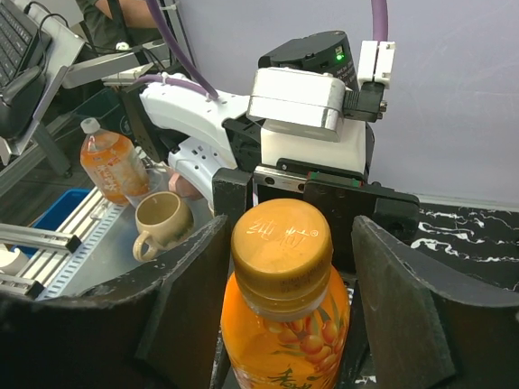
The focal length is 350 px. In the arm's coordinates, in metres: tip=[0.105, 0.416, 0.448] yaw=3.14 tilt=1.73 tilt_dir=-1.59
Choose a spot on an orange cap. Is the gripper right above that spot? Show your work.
Orange cap: pixel (282, 246)
Going straight down, the gripper lands at: (288, 222)
Error right in the image ≈ -0.002 m
Error up in the image ≈ -0.018 m
Image right, in the arm's axes = (cos(yaw), sin(yaw)) = (cos(3.14), sin(3.14)) = (-1.000, 0.002)
Image up, in the arm's axes = (-sin(yaw), cos(yaw)) = (-0.002, -1.000)
Move = error right × image right + error up × image up = -0.002 × (-1.000, 0.002) + (-0.018) × (-0.002, -1.000) = (0.002, 0.018) m
Target = tip + move = (0.105, 0.416) + (0.002, 0.018) = (0.107, 0.434) m
Distance to move = √(0.002² + 0.018²) = 0.018 m
Lined up (within 0.02 m)? 0.018 < 0.02, so yes
